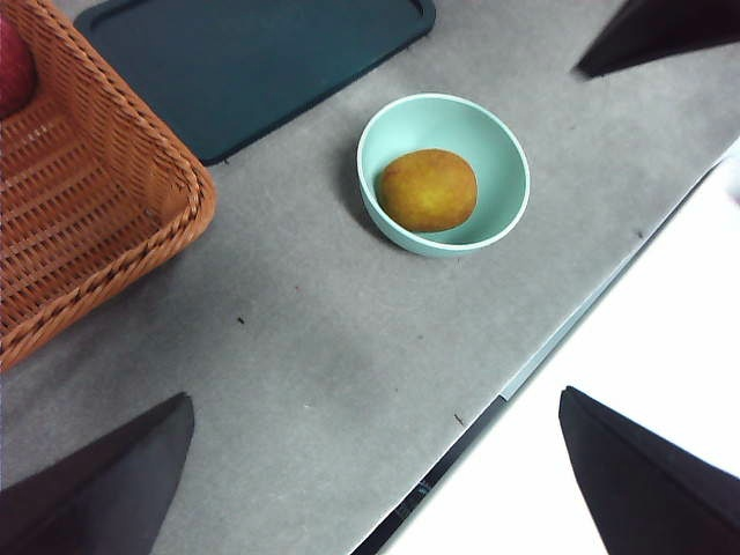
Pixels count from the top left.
If the photo were rotated 360 degrees, which side would the wicker basket at (106, 195) end up on, left or right?
=> Left
Would the wicker basket at (106, 195) be right of centre in a horizontally flipped copy of this image?
=> Yes
